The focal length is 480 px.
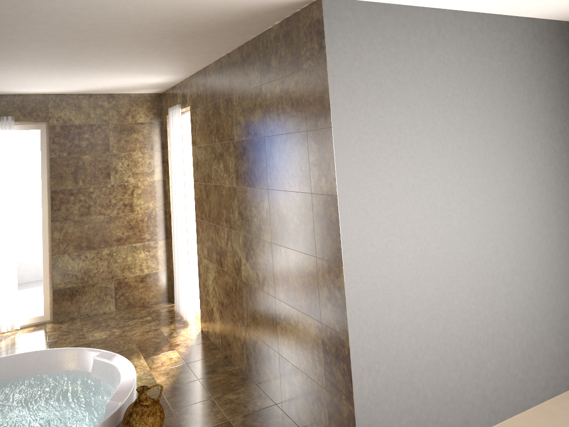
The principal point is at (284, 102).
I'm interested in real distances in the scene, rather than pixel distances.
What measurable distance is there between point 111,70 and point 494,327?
3.55 m

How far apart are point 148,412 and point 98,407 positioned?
2.55 feet

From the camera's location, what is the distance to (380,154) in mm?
2668

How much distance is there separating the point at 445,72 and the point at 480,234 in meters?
1.02

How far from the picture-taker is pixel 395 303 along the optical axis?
2.60 metres

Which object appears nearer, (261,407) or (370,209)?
(370,209)

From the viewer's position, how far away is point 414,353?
2.61 meters

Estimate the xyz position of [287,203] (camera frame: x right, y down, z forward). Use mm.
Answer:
(19, 633, 3016)

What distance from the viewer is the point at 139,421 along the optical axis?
262 cm

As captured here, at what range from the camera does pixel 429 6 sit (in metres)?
2.97

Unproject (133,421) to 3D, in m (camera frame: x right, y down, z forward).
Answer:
(-0.82, 1.74, 2.62)

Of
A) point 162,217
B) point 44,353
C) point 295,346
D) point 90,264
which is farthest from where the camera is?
point 162,217

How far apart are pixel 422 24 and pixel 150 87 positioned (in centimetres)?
344

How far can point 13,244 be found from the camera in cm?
508

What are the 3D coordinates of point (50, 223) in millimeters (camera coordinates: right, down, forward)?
(-2586, 1330, 5315)

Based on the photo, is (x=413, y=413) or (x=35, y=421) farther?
(x=35, y=421)

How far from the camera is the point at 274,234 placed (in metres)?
3.19

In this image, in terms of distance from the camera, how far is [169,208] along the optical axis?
18.9 ft

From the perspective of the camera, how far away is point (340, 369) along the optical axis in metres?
2.51

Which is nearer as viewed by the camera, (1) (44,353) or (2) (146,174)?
(1) (44,353)

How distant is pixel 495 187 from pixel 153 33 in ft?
7.91

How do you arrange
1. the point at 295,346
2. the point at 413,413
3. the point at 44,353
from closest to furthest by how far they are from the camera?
the point at 413,413
the point at 295,346
the point at 44,353

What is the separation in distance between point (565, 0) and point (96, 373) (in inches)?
166
